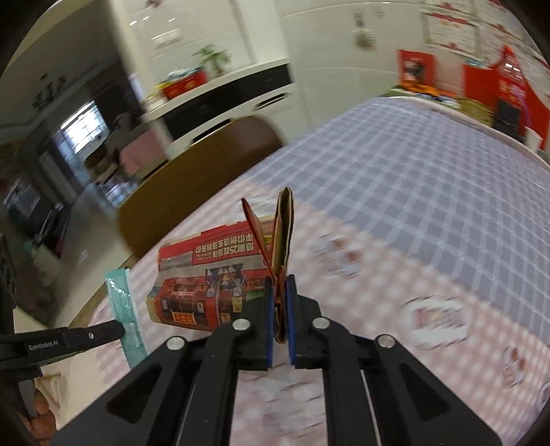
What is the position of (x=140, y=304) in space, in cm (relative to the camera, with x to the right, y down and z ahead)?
(-20.3, 11.2, 25.4)

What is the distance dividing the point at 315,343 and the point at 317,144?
41.8 cm

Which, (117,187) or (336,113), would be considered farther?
(117,187)

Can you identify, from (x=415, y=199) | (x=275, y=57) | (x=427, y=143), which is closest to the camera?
(x=415, y=199)

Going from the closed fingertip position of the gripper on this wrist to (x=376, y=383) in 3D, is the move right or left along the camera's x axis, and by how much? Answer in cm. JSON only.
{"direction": "right", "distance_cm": 3.3}

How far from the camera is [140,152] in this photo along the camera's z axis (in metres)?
2.073

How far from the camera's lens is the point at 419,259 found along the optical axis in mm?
204

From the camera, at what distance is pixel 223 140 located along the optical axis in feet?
1.442

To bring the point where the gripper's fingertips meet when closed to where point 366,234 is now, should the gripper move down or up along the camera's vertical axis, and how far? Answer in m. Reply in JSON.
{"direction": "up", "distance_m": 0.030}

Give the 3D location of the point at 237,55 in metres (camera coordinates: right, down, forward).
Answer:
(-0.266, -1.204, 1.069)

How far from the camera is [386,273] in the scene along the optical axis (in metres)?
0.206

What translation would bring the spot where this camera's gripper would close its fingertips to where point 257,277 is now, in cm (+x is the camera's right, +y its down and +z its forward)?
(-1.4, -0.5, 0.8)

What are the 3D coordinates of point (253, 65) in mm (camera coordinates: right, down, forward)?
(-146, -1033, 1027)

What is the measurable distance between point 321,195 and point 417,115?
0.452 meters

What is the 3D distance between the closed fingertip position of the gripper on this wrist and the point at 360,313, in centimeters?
11.1

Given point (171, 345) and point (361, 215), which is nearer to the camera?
point (171, 345)

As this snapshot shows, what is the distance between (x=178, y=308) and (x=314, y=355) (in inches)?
5.33

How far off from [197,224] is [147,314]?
0.550 ft

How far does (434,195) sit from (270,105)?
1.125m

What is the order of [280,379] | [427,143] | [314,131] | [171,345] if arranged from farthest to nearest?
[314,131] → [427,143] → [280,379] → [171,345]

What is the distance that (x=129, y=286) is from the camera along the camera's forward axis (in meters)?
0.162

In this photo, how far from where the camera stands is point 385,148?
14.30 inches

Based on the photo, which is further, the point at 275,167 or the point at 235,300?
the point at 275,167

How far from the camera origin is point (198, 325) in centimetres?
15.0

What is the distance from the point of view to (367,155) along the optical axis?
1.174 ft

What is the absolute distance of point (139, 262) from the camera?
0.310m

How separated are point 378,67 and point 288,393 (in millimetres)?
1201
